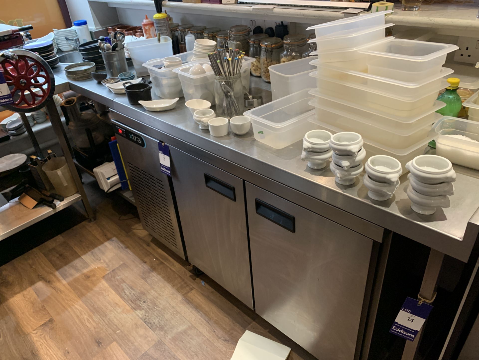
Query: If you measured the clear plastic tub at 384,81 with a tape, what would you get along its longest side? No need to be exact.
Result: Around 1 ft.
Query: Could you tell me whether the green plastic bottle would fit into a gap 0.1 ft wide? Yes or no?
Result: No.
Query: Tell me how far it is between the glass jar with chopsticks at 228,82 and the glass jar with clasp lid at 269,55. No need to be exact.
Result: Around 1 ft.
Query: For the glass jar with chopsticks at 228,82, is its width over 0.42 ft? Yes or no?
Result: No.
